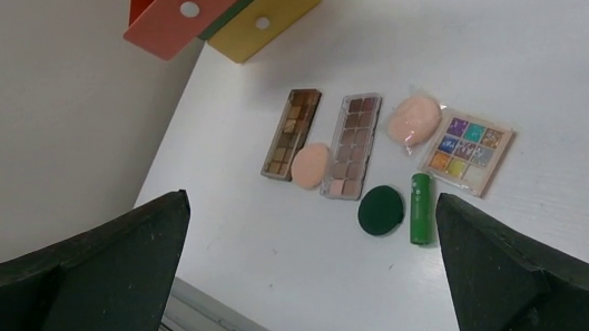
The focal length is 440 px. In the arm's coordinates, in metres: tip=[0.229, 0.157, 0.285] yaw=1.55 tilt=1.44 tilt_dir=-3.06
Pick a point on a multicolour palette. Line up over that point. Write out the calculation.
Multicolour palette: pixel (469, 147)
Where the gripper would land: (541, 313)
Gap right in the picture ≈ -0.029 m
Gap up in the picture ≈ 0.152 m
Picture right, in the arm's axes = (cos(yaw), sin(yaw)) = (cos(1.55), sin(1.55)) = (0.021, 1.000)
Picture up, in the arm's axes = (-sin(yaw), cos(yaw)) = (-1.000, 0.021)
Move = gap right · picture right + gap up · picture up = -0.029 · (0.021, 1.000) + 0.152 · (-1.000, 0.021) = (-0.153, -0.026) m
Goal = tip + move = (0.229, 0.157) + (-0.153, -0.026) = (0.076, 0.131) m
Length of the move = √((-0.153)² + (-0.026)²) = 0.155 m
Lined up already (within 0.02 m)? 0.155 ≥ 0.02, so no
